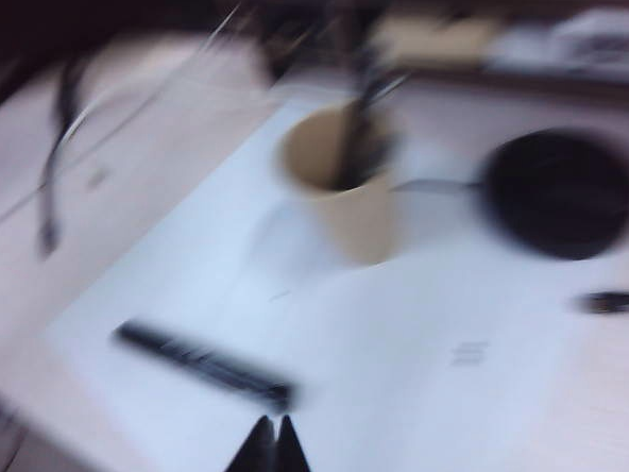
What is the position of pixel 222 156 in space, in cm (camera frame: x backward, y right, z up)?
(-44.3, -8.4, 7.2)

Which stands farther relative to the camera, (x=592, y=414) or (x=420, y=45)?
(x=420, y=45)

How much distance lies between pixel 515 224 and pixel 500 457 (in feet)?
0.456

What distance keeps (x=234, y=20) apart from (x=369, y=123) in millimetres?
356

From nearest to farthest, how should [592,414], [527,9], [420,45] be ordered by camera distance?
[592,414] < [527,9] < [420,45]

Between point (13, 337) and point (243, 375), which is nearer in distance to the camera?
point (243, 375)

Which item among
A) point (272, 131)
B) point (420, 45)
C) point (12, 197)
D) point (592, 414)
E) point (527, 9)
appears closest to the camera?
point (592, 414)

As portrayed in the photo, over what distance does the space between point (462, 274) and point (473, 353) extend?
54 millimetres

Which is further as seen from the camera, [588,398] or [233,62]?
[233,62]

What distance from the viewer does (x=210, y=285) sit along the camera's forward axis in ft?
1.182

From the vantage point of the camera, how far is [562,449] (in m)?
0.243

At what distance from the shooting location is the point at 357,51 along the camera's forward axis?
40.0 cm

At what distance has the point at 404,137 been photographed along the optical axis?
398mm

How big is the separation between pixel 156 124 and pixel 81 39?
0.528ft

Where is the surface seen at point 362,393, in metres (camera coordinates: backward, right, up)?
(-0.285, 0.029, -0.093)

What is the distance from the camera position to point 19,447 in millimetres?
345

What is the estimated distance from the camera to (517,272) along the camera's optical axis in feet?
0.997

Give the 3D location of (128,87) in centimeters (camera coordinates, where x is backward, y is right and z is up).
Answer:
(-55.3, -21.1, 16.8)

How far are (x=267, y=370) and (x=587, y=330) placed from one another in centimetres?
19.1

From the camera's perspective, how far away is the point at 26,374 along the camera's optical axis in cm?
35.6

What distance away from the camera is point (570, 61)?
0.333 meters

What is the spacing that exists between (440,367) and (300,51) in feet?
0.964

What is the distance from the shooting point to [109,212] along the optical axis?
1.435ft
